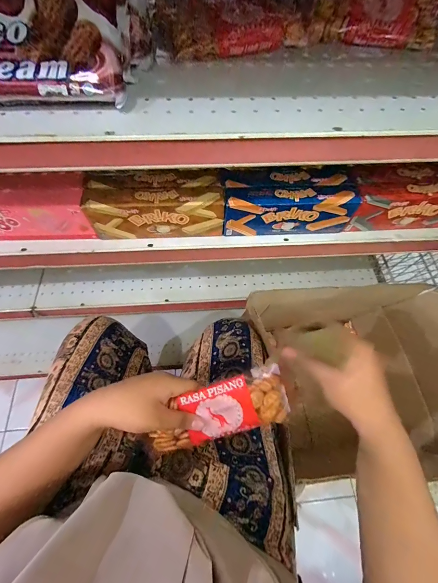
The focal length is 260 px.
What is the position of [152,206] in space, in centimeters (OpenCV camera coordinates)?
(-10.0, -12.8, 39.1)

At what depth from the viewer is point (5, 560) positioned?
0.673ft

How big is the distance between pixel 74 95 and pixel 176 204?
166 millimetres

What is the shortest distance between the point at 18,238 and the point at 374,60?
59.2 cm

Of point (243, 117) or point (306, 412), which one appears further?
point (306, 412)

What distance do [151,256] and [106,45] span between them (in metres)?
0.286

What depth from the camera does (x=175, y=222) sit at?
1.384ft

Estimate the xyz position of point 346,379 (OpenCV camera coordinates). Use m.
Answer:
(0.134, 0.093, 0.273)

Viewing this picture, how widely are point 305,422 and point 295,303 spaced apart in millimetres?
489

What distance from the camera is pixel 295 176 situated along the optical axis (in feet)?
1.376

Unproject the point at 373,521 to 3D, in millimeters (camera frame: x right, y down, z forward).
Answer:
(164, 244, 276)

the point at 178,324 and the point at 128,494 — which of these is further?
the point at 178,324

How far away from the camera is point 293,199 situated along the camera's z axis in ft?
1.306

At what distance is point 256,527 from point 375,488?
18.0 centimetres

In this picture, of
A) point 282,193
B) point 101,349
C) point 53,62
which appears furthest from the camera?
point 101,349

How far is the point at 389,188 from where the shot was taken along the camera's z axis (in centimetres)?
41.1

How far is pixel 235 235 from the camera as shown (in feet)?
1.505

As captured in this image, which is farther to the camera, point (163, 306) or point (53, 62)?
point (163, 306)

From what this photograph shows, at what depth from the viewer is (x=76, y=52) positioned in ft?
0.830

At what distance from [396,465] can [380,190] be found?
0.375 metres

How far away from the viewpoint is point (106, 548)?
8.23 inches

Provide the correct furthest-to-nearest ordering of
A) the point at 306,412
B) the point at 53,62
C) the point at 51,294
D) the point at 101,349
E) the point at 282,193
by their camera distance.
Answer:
the point at 306,412 → the point at 51,294 → the point at 101,349 → the point at 282,193 → the point at 53,62

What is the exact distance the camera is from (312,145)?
288 mm
